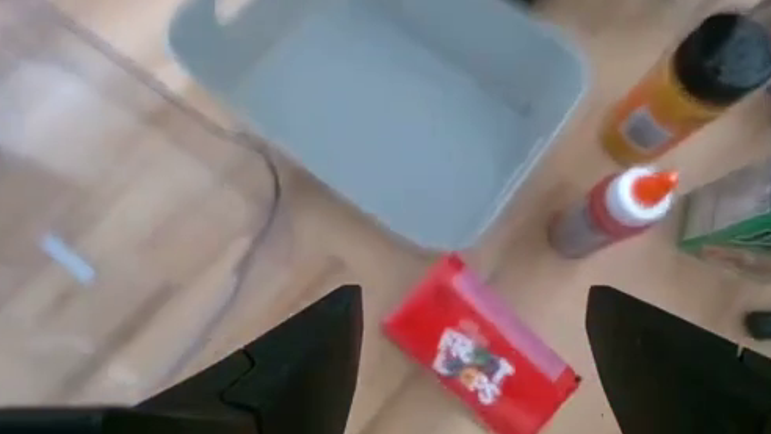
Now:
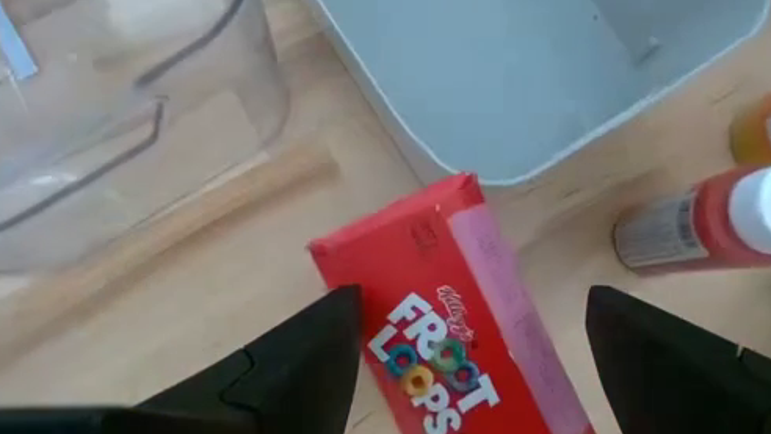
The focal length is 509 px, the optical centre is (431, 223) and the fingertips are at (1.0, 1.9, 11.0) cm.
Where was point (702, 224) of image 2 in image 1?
[598, 220]
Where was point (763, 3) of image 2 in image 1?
[583, 74]
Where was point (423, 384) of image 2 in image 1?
[471, 376]
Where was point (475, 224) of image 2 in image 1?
[468, 280]
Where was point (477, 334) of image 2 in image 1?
[490, 340]
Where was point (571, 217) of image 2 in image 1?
[517, 235]
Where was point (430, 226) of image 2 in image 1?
[442, 291]
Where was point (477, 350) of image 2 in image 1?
[493, 348]
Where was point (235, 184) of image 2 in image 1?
[277, 302]
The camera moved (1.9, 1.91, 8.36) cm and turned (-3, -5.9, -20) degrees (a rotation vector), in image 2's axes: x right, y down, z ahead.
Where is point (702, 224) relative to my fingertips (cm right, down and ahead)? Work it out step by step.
Same point in image 1: (598, 220)
Lens distortion: small
With the camera's turn undone = (598, 220) rotated by (3, 5.9, 20) degrees = (652, 262)
Parallax in x = 652 - 702 = -50 px
Pixels from centre = 652 - 431 = 221 px
Depth = (focal length * move right - pixels from centre * move ahead) / parallax = (509 * 1.9 - 221 * 8.36) / (-50) = (967.1 - 1847.56) / (-50) = -880.46 / (-50) = 17.6 cm
Right of the camera = (x - centre x) * depth / focal length = (702 - 431) * 17.6 / 509 = 9.4 cm
Down from the camera = (y - centre y) * depth / focal length = (224 - 223) * 17.6 / 509 = 0.0 cm
From the fingertips = (right, down, depth) - fingertips = (9.4, 0.0, 17.6) - (1.0, 1.9, 11.0) = (8.4, -1.9, 6.6) cm
Would the fingertips close on that exact spot? no
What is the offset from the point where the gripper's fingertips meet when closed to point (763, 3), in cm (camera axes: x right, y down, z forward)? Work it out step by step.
Same point in image 1: (583, 74)
Lens distortion: small
With the camera's turn undone = (583, 74) rotated by (3, 5.9, 20) degrees = (694, 112)
Parallax in y = 112 - 3 = 109 px
Pixels from centre = 112 - 223 = -111 px
Depth = (focal length * move down - pixels from centre * move ahead) / parallax = (509 * 1.91 - (-111) * 8.36) / 109 = (972.19 - (-927.96)) / 109 = 1900.15 / 109 = 17.4 cm
Right of the camera ~ 11.5 cm
Down from the camera ~ -7.6 cm
From the fingertips = (right, down, depth) - fingertips = (11.5, -7.6, 17.4) - (1.0, 1.9, 11.0) = (10.5, -9.5, 6.4) cm
Would the fingertips close on that exact spot? no
